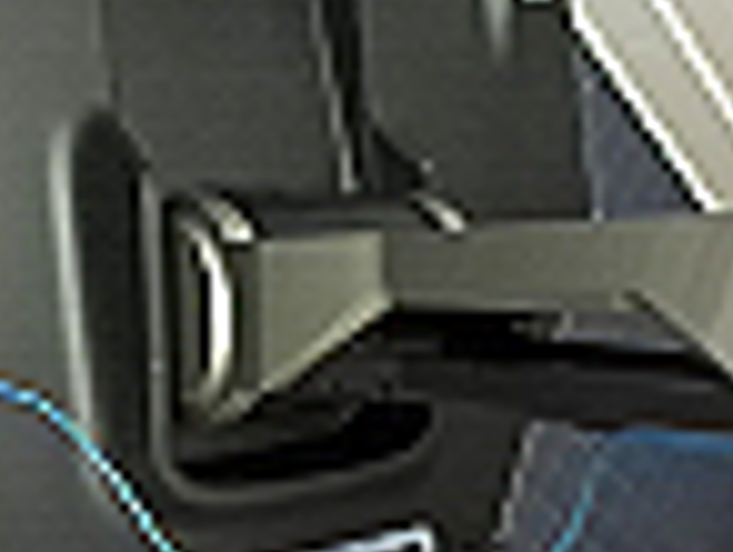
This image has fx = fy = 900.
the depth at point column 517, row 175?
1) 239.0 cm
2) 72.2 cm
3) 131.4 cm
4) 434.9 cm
2
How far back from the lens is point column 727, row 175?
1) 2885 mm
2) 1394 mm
2
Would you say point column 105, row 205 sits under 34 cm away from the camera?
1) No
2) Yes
1
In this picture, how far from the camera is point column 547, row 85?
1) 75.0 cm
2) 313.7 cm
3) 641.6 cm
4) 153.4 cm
1
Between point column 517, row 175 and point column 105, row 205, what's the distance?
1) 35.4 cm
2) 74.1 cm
1
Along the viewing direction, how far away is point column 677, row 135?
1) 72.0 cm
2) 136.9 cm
2
